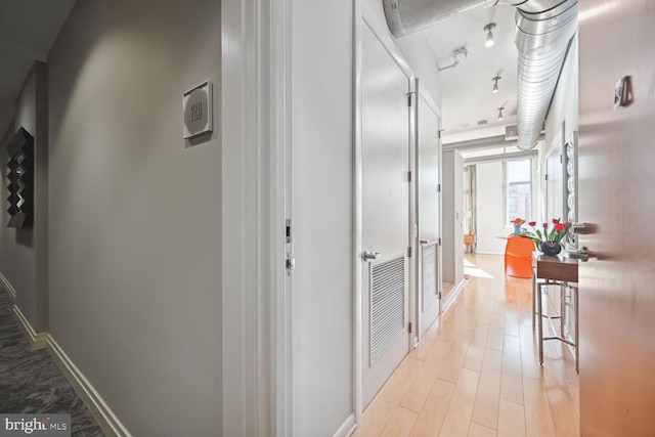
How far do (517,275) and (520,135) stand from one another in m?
2.55

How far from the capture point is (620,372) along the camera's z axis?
876mm

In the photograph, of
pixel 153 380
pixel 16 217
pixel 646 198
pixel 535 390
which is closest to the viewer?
pixel 646 198

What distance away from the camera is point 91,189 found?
65.7 inches

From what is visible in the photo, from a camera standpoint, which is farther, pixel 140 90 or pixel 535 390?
pixel 535 390

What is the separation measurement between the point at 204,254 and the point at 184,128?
1.60 ft

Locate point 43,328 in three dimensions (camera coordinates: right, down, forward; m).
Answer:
(-2.72, 1.05, 2.46)

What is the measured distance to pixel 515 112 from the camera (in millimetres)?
4703

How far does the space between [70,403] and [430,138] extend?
3702mm

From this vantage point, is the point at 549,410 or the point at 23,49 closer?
the point at 549,410

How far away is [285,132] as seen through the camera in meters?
0.85

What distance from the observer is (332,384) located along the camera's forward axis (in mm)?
1253

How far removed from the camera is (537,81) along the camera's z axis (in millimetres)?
2803

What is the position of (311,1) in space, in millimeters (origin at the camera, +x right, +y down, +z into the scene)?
(-70, -961, 1139)

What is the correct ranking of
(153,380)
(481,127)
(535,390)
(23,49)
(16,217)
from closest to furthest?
(153,380) → (535,390) → (23,49) → (16,217) → (481,127)

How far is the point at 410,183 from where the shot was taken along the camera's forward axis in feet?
7.43

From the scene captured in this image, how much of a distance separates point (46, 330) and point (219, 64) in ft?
10.6

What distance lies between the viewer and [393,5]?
70.3 inches

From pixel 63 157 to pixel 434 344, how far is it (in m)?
3.55

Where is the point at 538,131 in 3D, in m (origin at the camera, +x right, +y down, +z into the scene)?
(3.49, -1.43, 4.24)

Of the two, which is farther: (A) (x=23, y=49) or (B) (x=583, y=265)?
(A) (x=23, y=49)

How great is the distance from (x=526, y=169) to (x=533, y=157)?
1644 mm

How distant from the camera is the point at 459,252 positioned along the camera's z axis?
13.9 feet
